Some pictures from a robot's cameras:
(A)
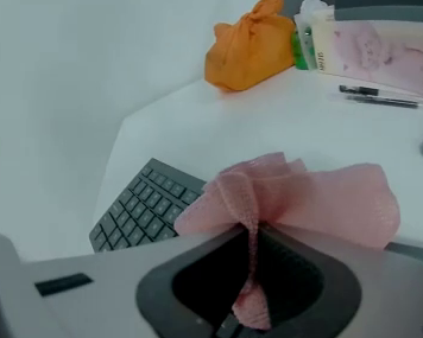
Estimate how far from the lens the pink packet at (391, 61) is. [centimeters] 14.6 centimetres.
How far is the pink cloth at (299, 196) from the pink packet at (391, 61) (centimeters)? 26.2 centimetres.
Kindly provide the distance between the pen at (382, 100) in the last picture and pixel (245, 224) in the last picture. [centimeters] 25.0 centimetres.
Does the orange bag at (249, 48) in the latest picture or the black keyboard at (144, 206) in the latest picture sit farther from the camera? The orange bag.
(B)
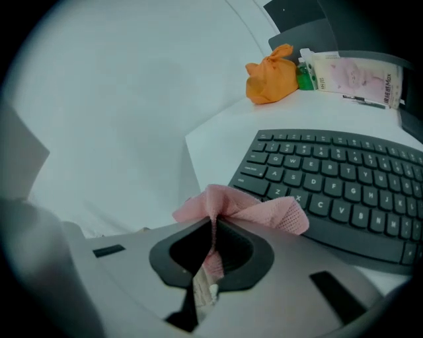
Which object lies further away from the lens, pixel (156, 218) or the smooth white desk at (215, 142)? Pixel (156, 218).
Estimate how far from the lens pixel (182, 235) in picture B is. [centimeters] 6.5 centimetres.
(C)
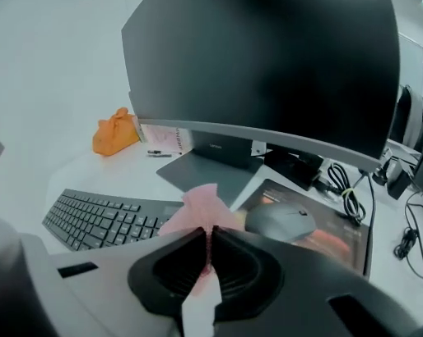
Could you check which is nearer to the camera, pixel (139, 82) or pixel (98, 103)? Pixel (139, 82).
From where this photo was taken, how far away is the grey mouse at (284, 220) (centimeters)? 14.2 centimetres.
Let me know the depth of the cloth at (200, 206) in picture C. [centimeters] 10.8 centimetres.
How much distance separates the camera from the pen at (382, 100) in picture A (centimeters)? 16.4 centimetres.
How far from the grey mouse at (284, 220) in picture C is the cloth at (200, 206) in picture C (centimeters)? 11.4 centimetres.
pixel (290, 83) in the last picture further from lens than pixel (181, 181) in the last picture No.
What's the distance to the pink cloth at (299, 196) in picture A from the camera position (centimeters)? 10.9 centimetres.
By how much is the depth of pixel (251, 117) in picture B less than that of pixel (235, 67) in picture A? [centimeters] 6.8 centimetres.
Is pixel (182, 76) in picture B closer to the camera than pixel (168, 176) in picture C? No.
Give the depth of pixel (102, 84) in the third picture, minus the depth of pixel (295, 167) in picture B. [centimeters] 47.6 centimetres.
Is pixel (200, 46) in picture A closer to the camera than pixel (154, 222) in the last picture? No.
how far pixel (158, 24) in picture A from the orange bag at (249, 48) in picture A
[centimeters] 42.1 centimetres.
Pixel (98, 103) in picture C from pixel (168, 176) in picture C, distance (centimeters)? 82.3 centimetres.
